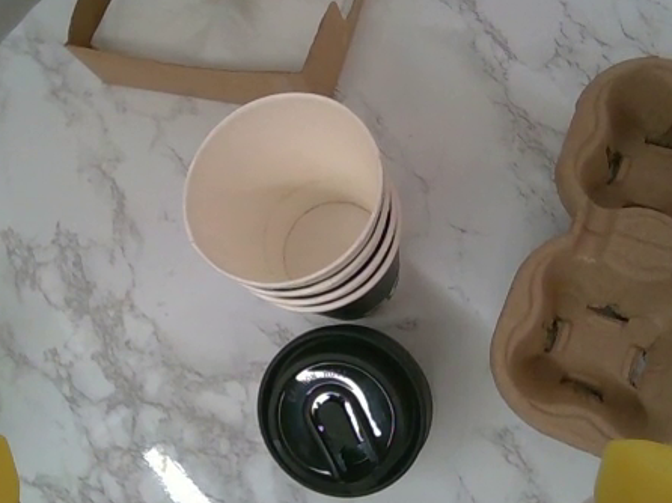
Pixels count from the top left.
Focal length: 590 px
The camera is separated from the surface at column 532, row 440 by 34.8 cm.
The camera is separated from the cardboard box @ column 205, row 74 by 40.5 cm.
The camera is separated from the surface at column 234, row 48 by 44.9 cm.
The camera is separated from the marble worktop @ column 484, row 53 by 42.2 cm.
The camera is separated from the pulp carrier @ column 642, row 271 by 30.8 cm.
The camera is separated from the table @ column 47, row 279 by 45.1 cm.
